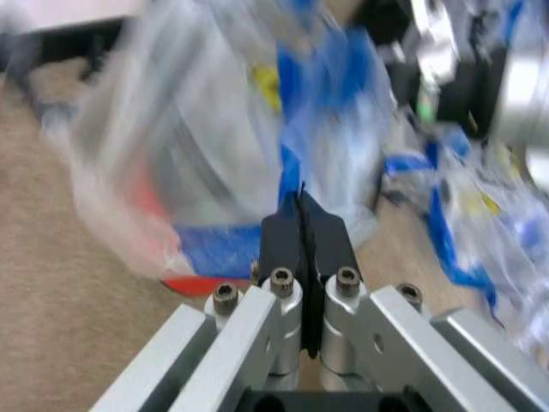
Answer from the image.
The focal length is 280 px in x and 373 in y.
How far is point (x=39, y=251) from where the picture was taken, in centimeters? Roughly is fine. 39
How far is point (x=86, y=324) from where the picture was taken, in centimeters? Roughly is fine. 39
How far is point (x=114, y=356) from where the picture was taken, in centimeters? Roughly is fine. 39
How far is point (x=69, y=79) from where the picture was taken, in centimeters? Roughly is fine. 49
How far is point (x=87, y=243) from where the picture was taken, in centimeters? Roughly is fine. 42
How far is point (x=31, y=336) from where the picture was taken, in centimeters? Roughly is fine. 36
